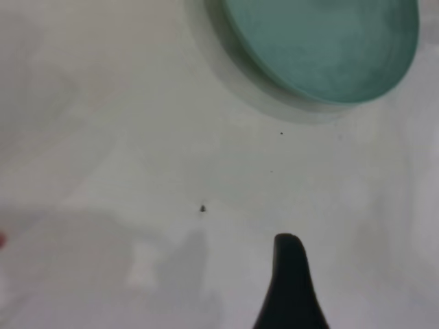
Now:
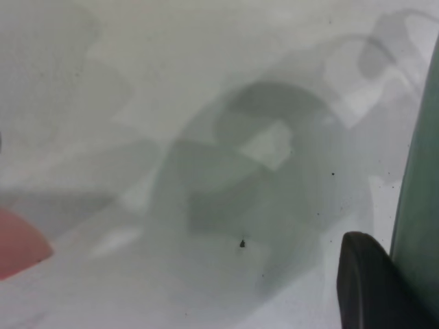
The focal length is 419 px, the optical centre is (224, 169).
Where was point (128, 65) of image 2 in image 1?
[89, 68]
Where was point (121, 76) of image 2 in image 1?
[84, 79]
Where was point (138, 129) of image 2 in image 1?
[107, 125]
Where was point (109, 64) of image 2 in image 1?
[71, 70]
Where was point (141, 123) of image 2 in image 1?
[109, 119]
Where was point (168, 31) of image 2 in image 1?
[120, 31]
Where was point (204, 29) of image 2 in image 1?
[154, 24]
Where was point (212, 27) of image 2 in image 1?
[161, 20]
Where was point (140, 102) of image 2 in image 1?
[105, 100]
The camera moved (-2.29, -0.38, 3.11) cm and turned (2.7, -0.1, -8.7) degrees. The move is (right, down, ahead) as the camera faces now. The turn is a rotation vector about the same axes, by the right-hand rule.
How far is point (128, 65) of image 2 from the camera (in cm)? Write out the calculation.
Same point in image 1: (89, 68)
Lens distortion: small
With the camera's turn undone = (89, 68) rotated by (-2.7, 0.1, 8.7) degrees = (106, 70)
Parallax in x = 106 - 128 = -22 px
Pixels from centre = 106 - 224 = -118 px
Depth = (focal length * move right - pixels from centre * move ahead) / parallax = (419 * (-2.29) - (-118) * 3.11) / (-22) = (-959.51 - (-366.98)) / (-22) = -592.53 / (-22) = 26.9 cm
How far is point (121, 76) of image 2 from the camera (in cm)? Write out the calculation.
Same point in image 1: (84, 79)
Lens distortion: small
With the camera's turn undone = (84, 79) rotated by (-2.7, 0.1, 8.7) degrees = (100, 80)
Parallax in x = 100 - 121 = -21 px
Pixels from centre = 100 - 224 = -124 px
Depth = (focal length * move right - pixels from centre * move ahead) / parallax = (419 * (-2.29) - (-124) * 3.11) / (-21) = (-959.51 - (-385.64)) / (-21) = -573.87 / (-21) = 27.3 cm
